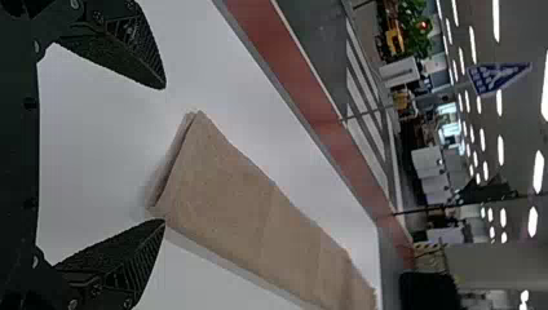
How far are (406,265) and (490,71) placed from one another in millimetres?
3899

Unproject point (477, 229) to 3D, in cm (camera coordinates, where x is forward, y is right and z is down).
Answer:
(804.7, 590.5, 219.3)

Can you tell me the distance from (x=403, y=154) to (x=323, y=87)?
18.988 ft

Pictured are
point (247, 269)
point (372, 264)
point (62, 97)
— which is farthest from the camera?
point (372, 264)

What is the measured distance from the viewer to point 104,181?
10.77 inches

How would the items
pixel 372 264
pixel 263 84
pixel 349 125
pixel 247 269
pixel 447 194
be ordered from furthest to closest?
pixel 447 194 > pixel 349 125 > pixel 372 264 > pixel 263 84 > pixel 247 269

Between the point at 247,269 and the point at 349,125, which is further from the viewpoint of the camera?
the point at 349,125

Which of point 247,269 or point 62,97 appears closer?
point 62,97

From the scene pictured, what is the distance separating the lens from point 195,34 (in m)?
0.442

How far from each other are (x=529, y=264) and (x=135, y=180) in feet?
22.354

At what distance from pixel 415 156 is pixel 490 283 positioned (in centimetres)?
386.6

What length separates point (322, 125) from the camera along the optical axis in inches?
128.96

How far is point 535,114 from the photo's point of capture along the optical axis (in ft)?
16.184

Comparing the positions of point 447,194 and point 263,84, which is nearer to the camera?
point 263,84

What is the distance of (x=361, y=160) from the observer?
432.8 centimetres

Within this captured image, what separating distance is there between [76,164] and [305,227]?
1.421 ft

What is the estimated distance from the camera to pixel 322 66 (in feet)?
12.062

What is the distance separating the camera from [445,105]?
9882mm

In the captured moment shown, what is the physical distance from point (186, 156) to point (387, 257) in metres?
4.655

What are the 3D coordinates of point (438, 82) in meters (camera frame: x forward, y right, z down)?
(10.335, 6.121, -2.679)

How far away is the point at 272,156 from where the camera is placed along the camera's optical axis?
55.4 cm

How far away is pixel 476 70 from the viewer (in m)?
3.038

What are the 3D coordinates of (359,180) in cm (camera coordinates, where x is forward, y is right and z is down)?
(402.3, 123.1, 37.9)
